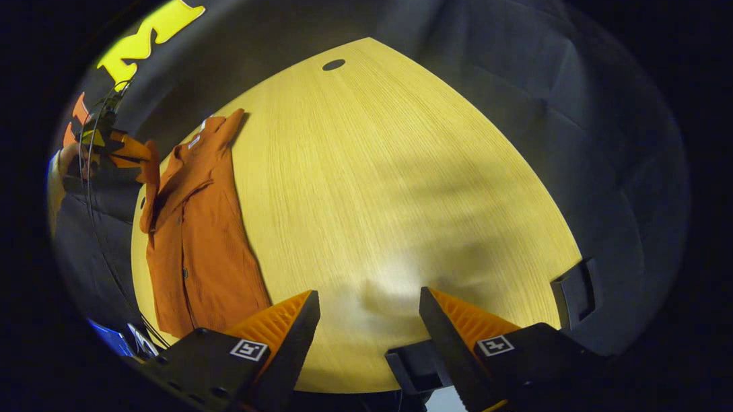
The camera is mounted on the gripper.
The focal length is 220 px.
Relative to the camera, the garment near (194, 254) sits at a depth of 27.3 cm.
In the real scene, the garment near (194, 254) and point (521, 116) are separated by 82.1 cm, point to point.
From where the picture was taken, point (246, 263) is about 23.7 cm away.
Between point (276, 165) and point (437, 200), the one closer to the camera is point (437, 200).
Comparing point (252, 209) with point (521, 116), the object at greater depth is point (521, 116).
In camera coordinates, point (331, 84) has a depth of 34.9 cm.
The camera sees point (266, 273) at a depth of 23.3 cm.
